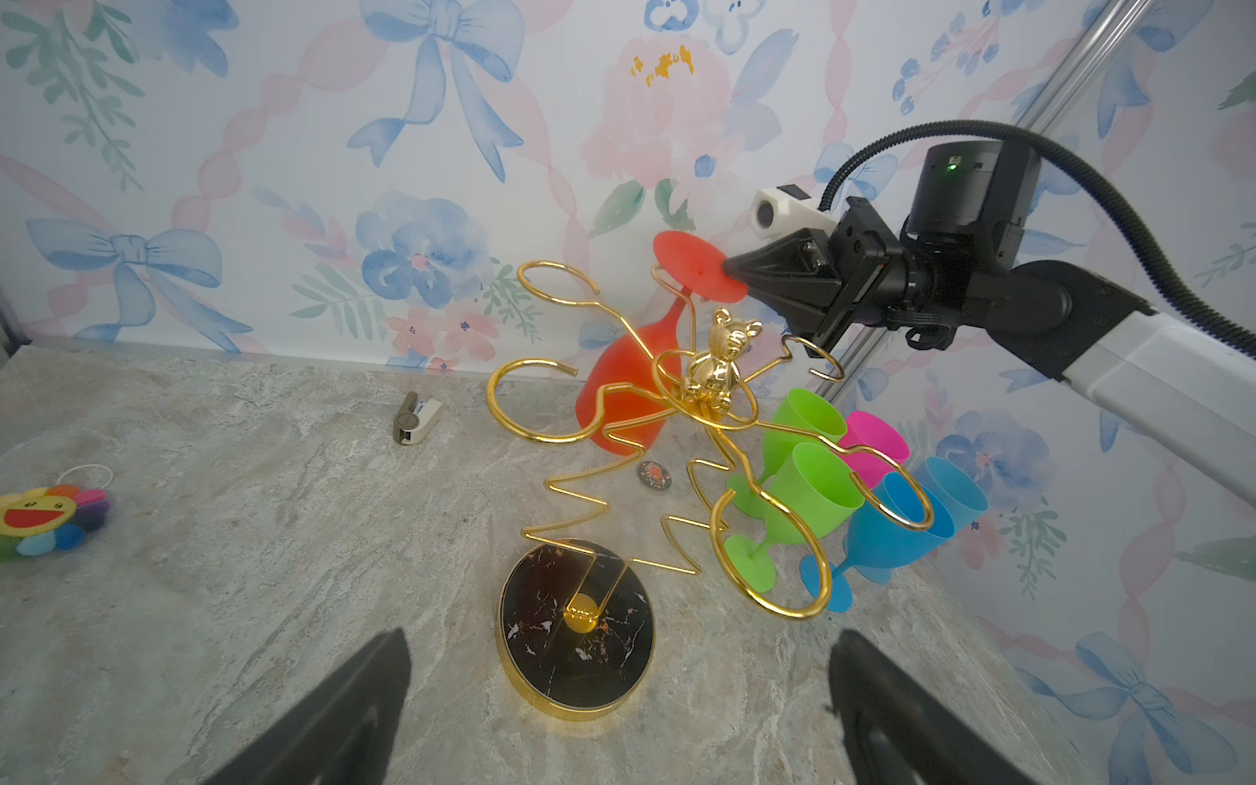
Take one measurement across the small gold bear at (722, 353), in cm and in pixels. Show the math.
True size ~ 4.7 cm
Opposite edges: (703, 403), (737, 318)
Size in pixels = sqrt((737 - 703)**2 + (403 - 318)**2) = 92 px
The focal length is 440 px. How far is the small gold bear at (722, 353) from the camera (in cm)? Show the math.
Distance = focal length * true size / size in pixels = 440 * 4.7 / 92 = 22.5 cm
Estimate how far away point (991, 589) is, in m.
0.69
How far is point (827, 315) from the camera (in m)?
0.33
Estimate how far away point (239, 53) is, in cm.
38.6
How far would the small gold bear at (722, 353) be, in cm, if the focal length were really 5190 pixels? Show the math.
Distance = focal length * true size / size in pixels = 5190 * 4.7 / 92 = 265.1 cm
